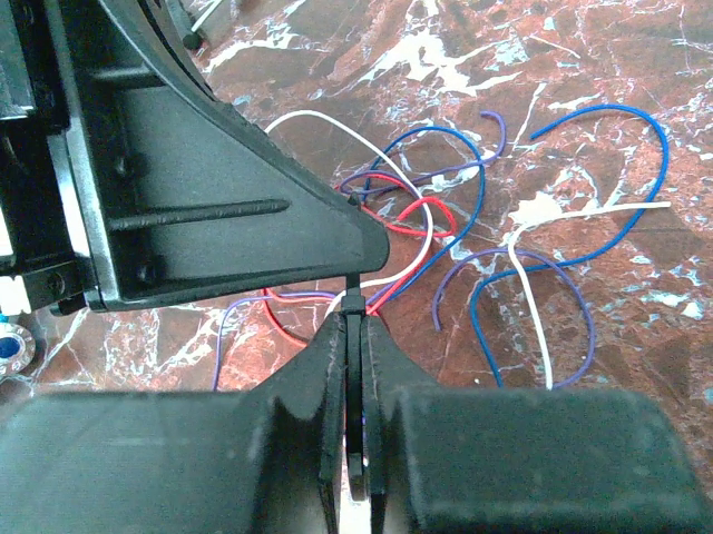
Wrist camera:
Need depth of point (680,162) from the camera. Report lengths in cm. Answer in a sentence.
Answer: The camera is separated from point (680,162) by 17.4 cm.
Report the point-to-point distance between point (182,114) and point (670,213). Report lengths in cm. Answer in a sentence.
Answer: Point (670,213) lies at a distance from point (182,114) of about 17.9 cm.
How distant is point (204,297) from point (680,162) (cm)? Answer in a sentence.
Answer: The segment joining point (680,162) and point (204,297) has a length of 18.7 cm.
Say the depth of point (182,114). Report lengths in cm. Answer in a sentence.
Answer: Point (182,114) sits 12.1 cm from the camera.
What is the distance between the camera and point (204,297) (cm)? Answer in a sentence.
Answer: Point (204,297) sits 12.4 cm from the camera.
